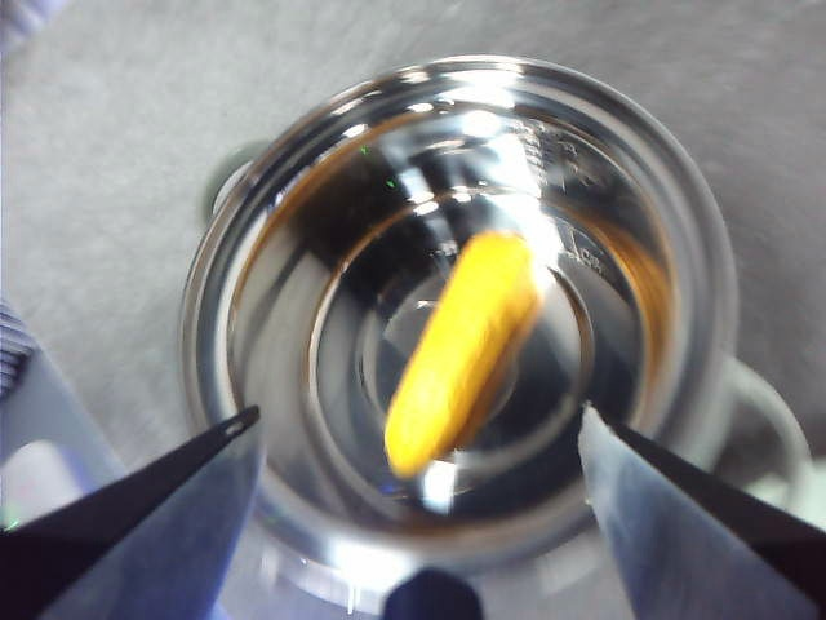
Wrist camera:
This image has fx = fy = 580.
Question: Which direction, right or left as seen by the camera, moves the stubby yellow corn at pixel 462,349 horizontally farther from the sage-green round steamer at pixel 303,271?
a: left b: right
Answer: b

Question: Sweeping the stubby yellow corn at pixel 462,349 closer to the sage-green round steamer at pixel 303,271: fingers go on which side of the stubby yellow corn at pixel 462,349, left or right, in the camera view?
a: right b: left
Answer: a

